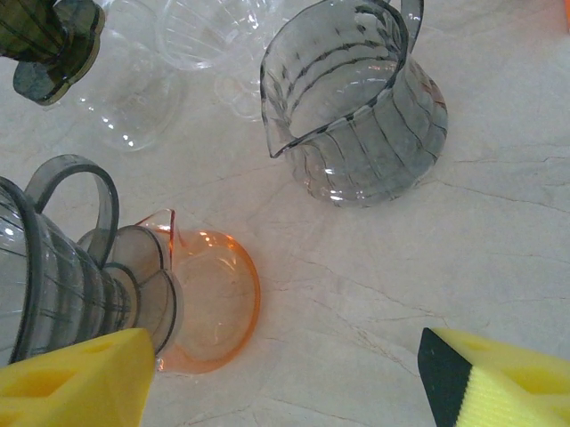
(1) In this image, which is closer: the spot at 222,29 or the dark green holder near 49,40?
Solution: The dark green holder near 49,40
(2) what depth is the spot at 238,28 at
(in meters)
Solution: 0.31 m
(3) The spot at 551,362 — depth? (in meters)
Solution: 0.07 m
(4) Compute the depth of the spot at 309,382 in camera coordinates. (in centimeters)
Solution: 23 cm
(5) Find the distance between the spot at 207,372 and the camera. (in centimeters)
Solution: 26 cm
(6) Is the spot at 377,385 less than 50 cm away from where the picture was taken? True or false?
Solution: True
